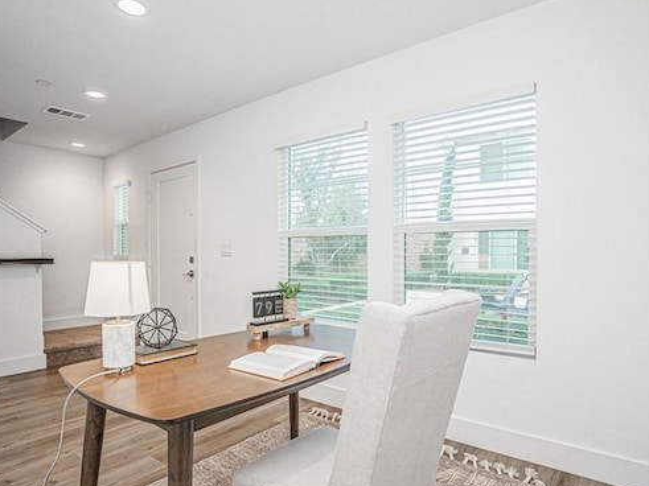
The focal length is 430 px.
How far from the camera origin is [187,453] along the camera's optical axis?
1151 millimetres

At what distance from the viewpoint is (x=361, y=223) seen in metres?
3.12

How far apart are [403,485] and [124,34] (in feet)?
9.41

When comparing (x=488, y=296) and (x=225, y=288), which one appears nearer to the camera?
(x=488, y=296)

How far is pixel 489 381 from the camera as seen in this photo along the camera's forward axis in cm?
245

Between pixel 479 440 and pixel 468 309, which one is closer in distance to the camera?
pixel 468 309

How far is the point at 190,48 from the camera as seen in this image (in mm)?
2874

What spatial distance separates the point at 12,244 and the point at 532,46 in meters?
4.51

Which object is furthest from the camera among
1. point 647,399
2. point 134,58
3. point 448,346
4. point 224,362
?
point 134,58

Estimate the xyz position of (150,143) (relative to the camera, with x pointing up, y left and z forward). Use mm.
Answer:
(1193, 2094, 5238)

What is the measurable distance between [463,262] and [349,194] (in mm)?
1005

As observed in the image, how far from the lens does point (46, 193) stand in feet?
18.5

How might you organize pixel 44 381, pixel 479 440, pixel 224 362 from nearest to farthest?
pixel 224 362
pixel 479 440
pixel 44 381

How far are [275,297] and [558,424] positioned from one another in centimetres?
163

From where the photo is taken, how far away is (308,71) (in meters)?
3.24

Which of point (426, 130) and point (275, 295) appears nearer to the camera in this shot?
point (275, 295)

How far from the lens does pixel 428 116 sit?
273 cm

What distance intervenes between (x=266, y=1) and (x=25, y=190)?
4689mm

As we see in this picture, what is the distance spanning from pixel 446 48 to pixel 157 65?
1993 mm

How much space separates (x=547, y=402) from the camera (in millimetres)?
2243

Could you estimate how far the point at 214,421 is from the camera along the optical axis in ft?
4.16

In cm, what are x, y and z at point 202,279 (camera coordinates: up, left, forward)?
(-38, 124, 441)

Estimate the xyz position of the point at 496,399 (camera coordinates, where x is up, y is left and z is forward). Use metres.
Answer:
(-0.90, -0.99, 2.42)
